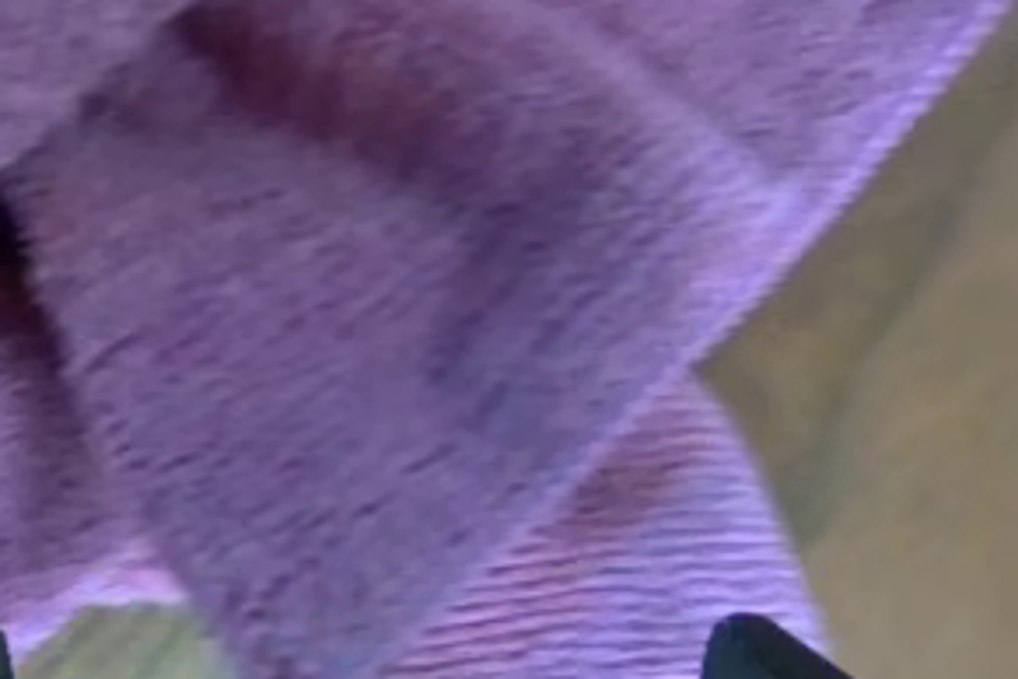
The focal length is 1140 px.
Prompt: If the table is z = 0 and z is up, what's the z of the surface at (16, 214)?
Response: 2.9 centimeters.

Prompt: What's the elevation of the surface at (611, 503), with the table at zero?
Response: 2.6 centimeters.

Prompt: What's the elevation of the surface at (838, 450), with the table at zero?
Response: 0.0 centimeters.

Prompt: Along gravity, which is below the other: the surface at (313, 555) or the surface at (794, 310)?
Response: The surface at (794, 310).

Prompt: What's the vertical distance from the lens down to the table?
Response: 15.3 centimeters.

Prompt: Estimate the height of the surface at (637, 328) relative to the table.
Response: 3.5 centimeters.

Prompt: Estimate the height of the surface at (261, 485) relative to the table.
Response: 4.5 centimeters.

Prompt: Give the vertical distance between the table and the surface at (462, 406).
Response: 4.0 centimeters.

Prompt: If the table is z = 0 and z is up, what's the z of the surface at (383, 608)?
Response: 5.1 centimeters.

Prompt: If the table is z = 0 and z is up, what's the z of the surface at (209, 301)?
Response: 3.5 centimeters.

